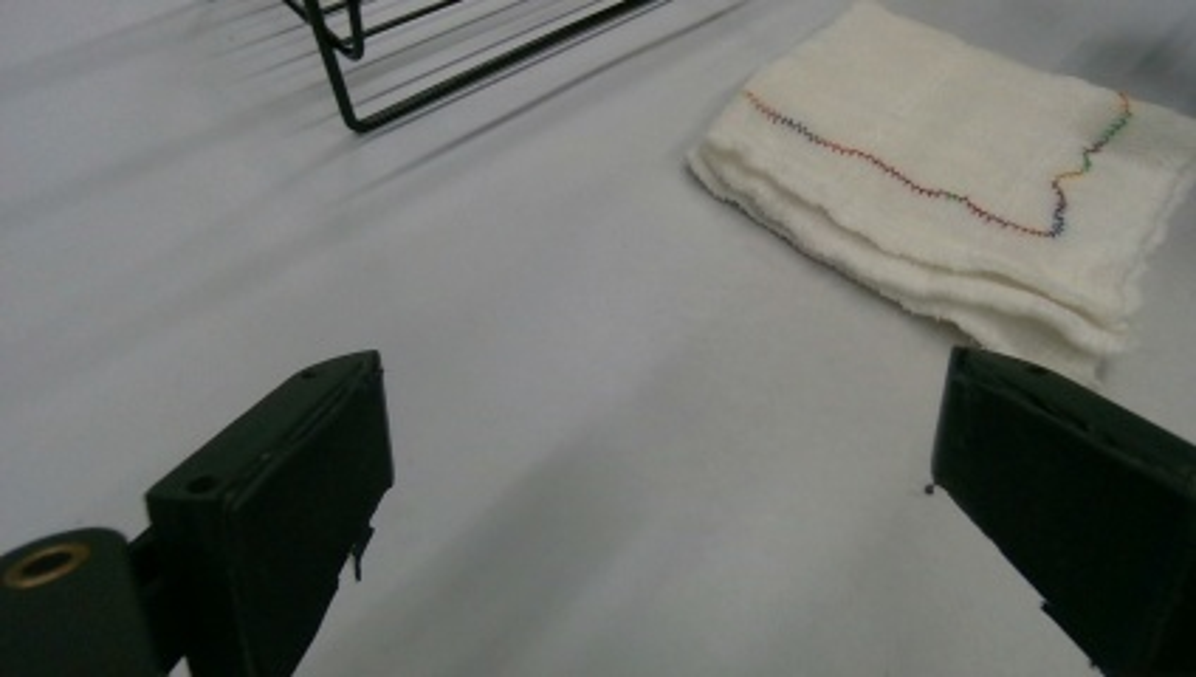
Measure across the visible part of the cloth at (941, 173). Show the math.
Actual size ≈ 14.3 cm
Edges: (742, 93), (1148, 256)
Size in the image = √((1148 − 742)² + (256 − 93)²) = 437 px
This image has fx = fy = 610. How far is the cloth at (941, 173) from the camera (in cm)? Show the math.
Depth = focal length × actual size ÷ size in the image = 610 × 14.3 ÷ 437 = 20.0 cm
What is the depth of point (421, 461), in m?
0.15
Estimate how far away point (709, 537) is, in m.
0.15
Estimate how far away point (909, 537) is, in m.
0.15
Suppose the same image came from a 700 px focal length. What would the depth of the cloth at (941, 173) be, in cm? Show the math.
Depth = focal length × actual size ÷ size in the image = 700 × 14.3 ÷ 437 = 22.9 cm
